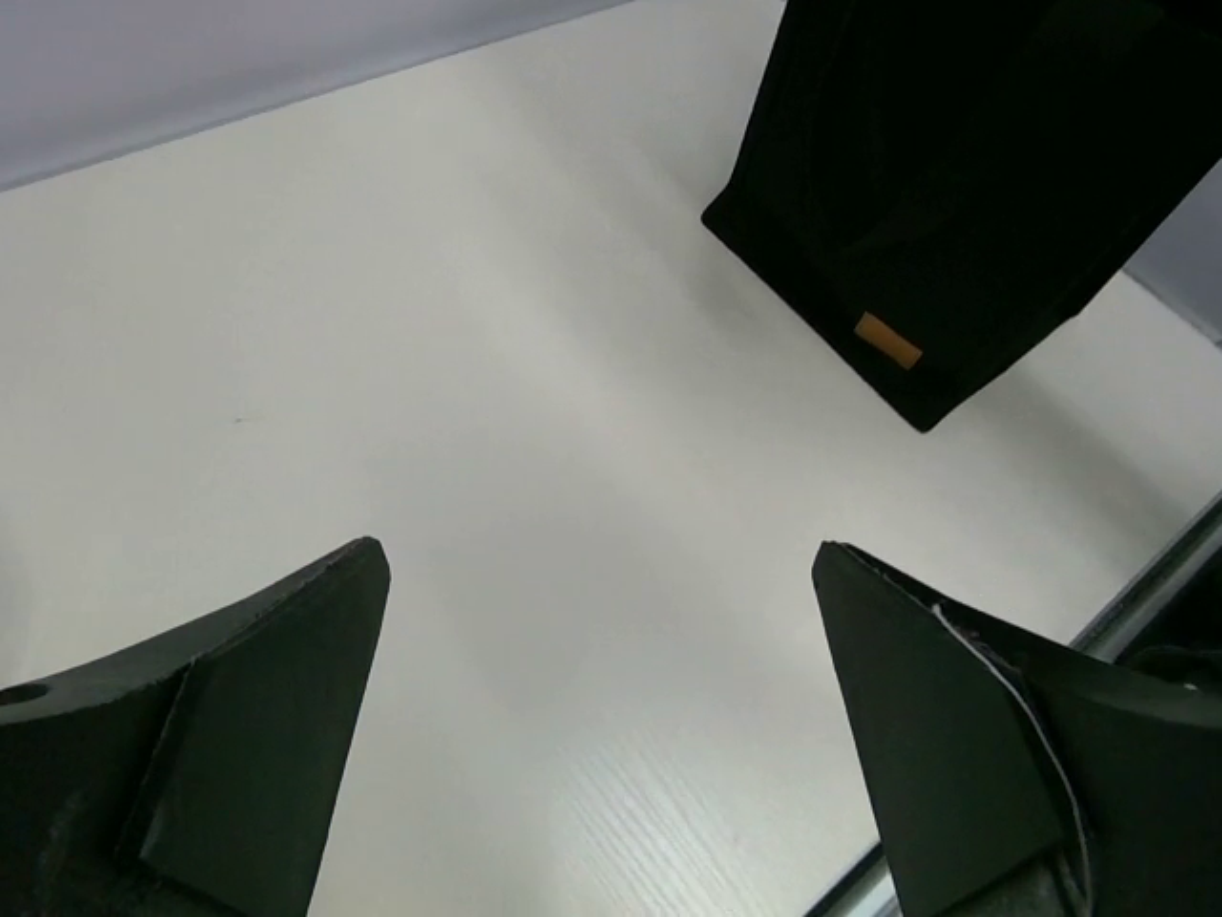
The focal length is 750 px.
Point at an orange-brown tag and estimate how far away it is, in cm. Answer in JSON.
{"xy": [871, 329], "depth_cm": 54.6}
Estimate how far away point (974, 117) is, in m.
0.378
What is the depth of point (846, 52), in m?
0.421
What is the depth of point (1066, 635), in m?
0.480
